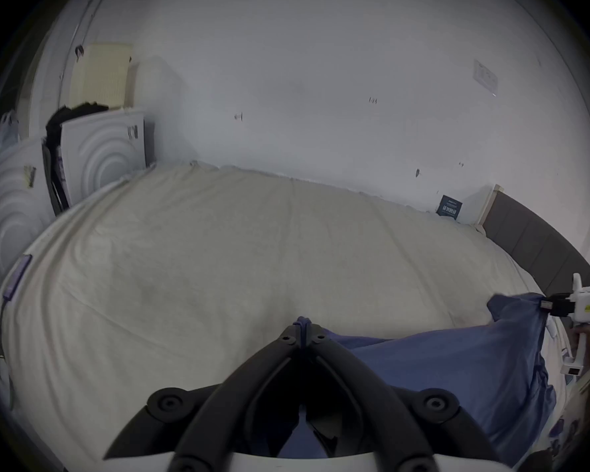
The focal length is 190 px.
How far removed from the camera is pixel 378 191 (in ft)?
3.059

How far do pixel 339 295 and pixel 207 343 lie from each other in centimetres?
21.3

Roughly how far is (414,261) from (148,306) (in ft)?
1.834

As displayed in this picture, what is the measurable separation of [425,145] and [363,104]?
0.386 meters

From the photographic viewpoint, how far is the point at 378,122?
29.80 inches

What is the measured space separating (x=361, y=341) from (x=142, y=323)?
30.2 cm

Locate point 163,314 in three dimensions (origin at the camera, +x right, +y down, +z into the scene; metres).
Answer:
(-0.185, 0.107, 0.209)

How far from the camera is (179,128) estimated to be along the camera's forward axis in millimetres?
883

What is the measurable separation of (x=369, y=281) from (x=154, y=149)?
1.417 meters

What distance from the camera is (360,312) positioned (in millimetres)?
272

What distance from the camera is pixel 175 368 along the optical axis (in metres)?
0.156

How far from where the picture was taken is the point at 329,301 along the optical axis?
285 millimetres

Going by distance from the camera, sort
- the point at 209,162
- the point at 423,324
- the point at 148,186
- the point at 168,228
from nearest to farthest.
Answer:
the point at 423,324, the point at 168,228, the point at 148,186, the point at 209,162

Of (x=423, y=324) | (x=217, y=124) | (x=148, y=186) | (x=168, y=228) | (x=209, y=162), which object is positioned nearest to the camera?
(x=423, y=324)

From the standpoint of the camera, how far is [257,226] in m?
0.430

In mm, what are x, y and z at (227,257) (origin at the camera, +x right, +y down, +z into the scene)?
(-122, 38, 329)

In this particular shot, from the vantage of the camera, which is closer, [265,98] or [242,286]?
[242,286]

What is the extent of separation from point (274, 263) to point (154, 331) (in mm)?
227

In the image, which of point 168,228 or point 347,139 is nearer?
point 168,228

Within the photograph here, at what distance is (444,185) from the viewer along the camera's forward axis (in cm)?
84.1

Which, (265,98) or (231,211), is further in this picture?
(265,98)

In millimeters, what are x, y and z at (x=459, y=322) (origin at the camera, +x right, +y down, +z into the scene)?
(333, 172, 259)

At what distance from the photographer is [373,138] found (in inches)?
31.63
